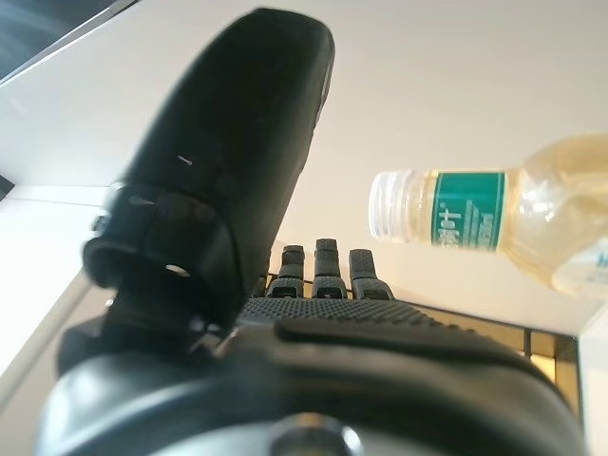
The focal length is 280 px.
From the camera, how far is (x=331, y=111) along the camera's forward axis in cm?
27.3

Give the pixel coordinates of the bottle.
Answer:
(494, 217)
